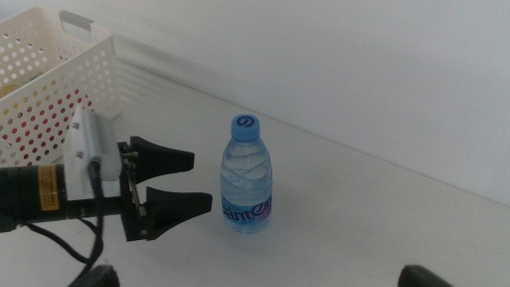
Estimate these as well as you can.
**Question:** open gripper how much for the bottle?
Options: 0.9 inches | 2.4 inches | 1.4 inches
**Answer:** 2.4 inches

